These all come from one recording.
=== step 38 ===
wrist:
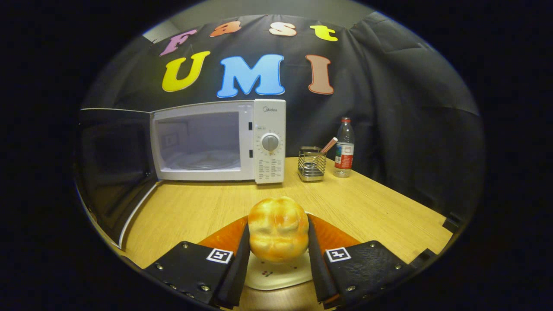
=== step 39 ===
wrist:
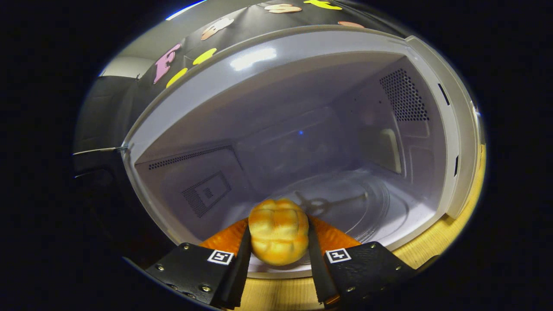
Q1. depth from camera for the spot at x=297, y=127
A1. 29.7 centimetres

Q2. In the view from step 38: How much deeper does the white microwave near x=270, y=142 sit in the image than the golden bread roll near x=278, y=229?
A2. 23.2 centimetres

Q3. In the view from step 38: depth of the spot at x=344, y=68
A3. 59.3 centimetres

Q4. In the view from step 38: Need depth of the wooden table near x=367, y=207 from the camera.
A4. 26.4 centimetres

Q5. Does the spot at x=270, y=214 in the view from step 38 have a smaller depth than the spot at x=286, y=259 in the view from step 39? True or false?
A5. False

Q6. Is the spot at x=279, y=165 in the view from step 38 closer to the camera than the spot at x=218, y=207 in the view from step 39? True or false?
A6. False

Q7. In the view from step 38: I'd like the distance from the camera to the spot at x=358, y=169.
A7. 69.6 centimetres

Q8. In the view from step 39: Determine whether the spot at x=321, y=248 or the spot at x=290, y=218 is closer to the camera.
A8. The spot at x=321, y=248

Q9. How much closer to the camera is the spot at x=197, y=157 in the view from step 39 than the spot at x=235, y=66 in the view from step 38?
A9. 35.4 centimetres

